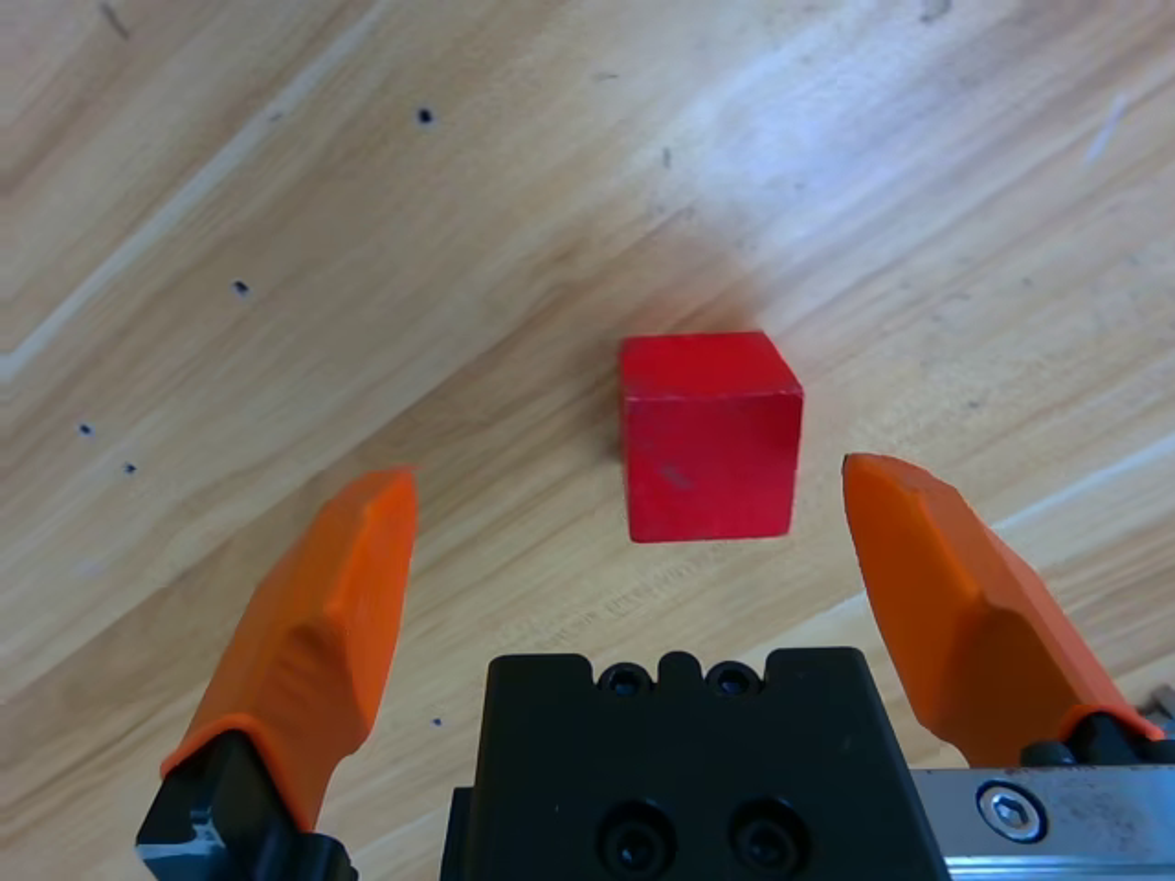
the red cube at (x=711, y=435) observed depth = 16.6cm
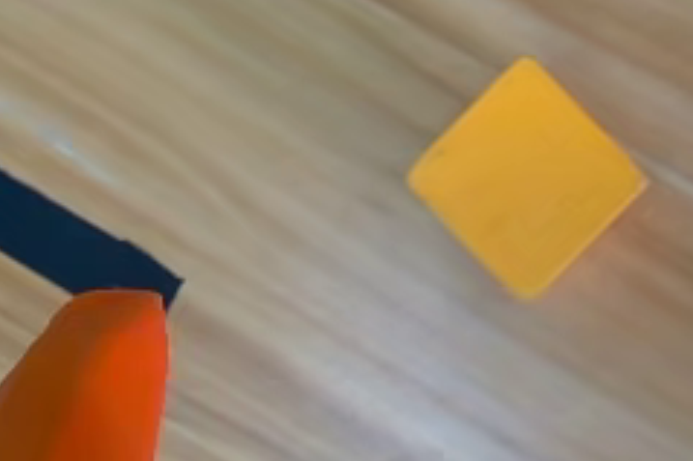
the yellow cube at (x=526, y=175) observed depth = 24.6cm
